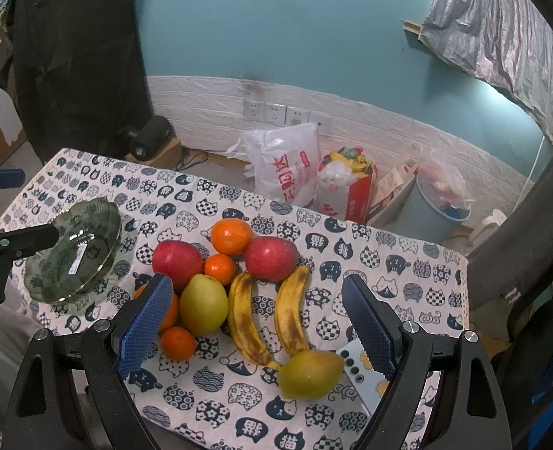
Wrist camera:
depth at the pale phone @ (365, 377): 26.6 cm.
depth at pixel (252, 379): 26.6 cm.
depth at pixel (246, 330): 28.2 cm.
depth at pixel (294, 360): 24.9 cm.
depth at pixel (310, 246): 39.5 cm.
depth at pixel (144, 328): 7.9 cm.
